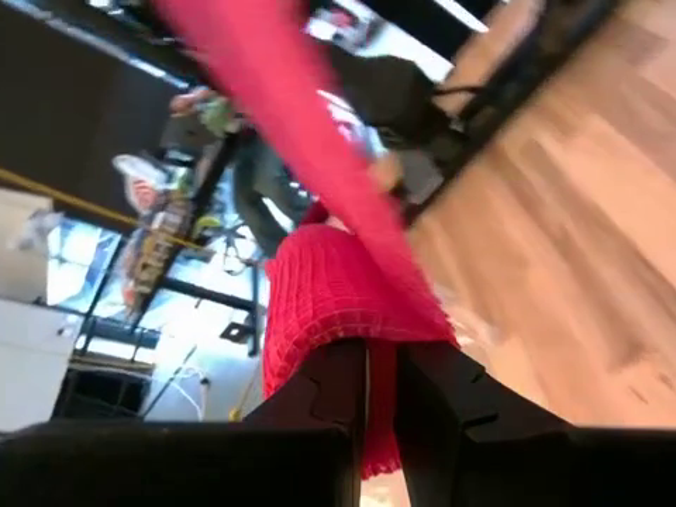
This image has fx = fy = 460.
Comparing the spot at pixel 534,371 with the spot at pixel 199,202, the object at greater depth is the spot at pixel 199,202.
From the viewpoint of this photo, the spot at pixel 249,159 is 2.49 m away.
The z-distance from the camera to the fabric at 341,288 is 0.10 m.
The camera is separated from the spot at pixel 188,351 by 4.24 m.
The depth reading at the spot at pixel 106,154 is 3.29 m.
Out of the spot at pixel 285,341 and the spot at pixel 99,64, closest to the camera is the spot at pixel 285,341.
